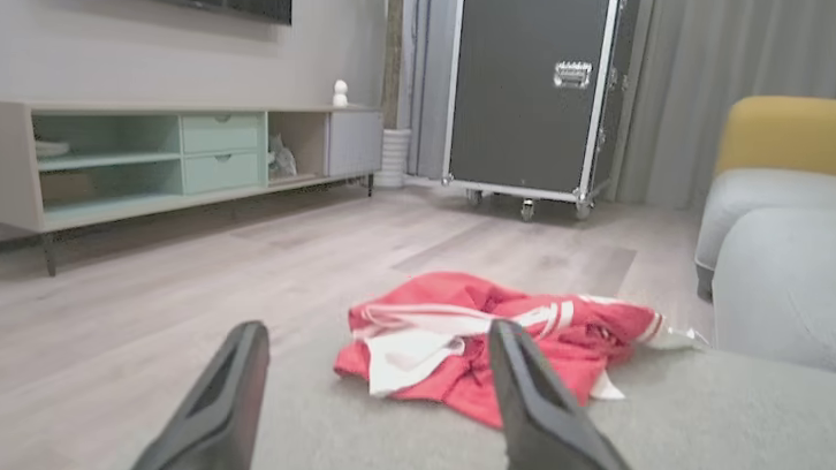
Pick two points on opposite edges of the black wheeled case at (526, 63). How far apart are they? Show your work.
True span ≈ 72.3 cm
Edge pixels: (453, 57), (609, 71)
Span in the image = √((609 - 453)² + (71 - 57)²) = 157 px
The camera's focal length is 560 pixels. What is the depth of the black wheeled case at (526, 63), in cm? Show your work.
Depth = focal length × true span / span in the image = 560 × 72.3 / 157 = 257.9 cm
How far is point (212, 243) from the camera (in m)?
2.15
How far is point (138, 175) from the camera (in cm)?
216.7
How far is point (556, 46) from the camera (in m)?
2.52
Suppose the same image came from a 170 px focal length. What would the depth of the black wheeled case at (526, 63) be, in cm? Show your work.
Depth = focal length × true span / span in the image = 170 × 72.3 / 157 = 78.3 cm
